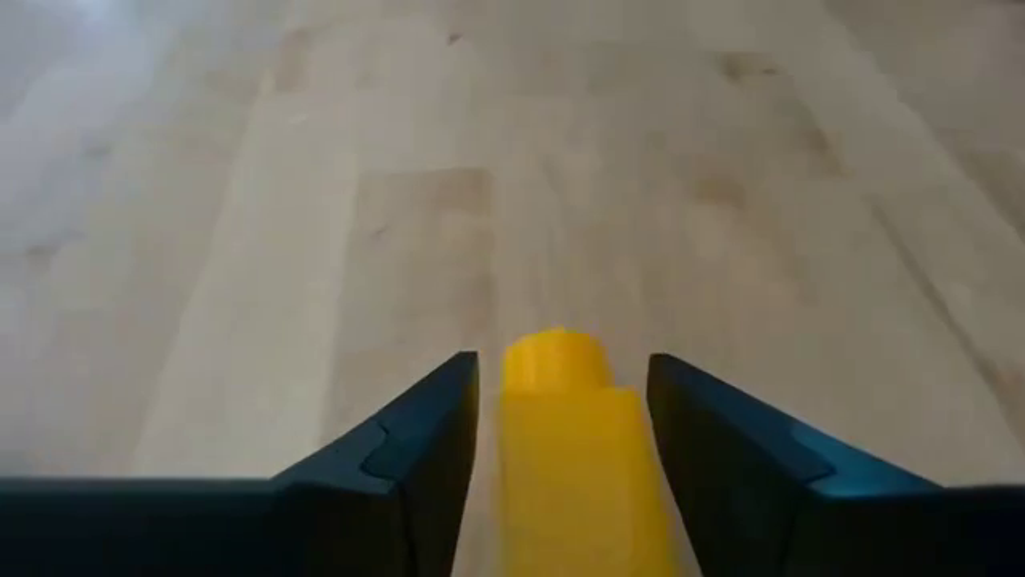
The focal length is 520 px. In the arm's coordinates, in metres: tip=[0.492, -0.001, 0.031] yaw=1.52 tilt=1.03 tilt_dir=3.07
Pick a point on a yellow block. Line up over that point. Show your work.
Yellow block: pixel (570, 465)
Where the gripper would land: (563, 393)
Error right in the image ≈ 0.001 m
Error up in the image ≈ -0.016 m
Image right, in the arm's axes = (cos(yaw), sin(yaw)) = (cos(1.52), sin(1.52)) = (0.051, 0.999)
Image up, in the arm's axes = (-sin(yaw), cos(yaw)) = (-0.999, 0.051)
Move = error right × image right + error up × image up = 0.001 × (0.051, 0.999) + (-0.016) × (-0.999, 0.051) = (0.016, 0.000) m
New position = tip + move = (0.492, -0.001) + (0.016, 0.000) = (0.508, -0.001) m
Distance to move = √(0.016² + 0.000²) = 0.016 m
Lined up to begin with (within 0.02 m)? 0.016 < 0.02, so yes
